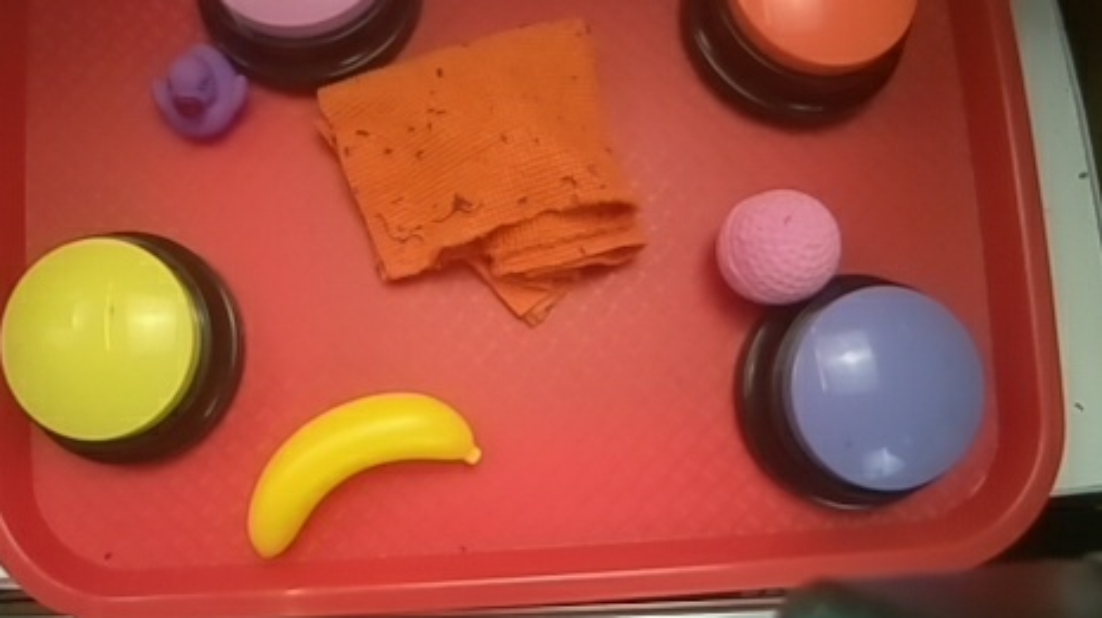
| required jaw opening for the yellow button | 6.9 cm |
| the yellow button depth value | 26.3 cm |
| the banana depth | 28.2 cm |
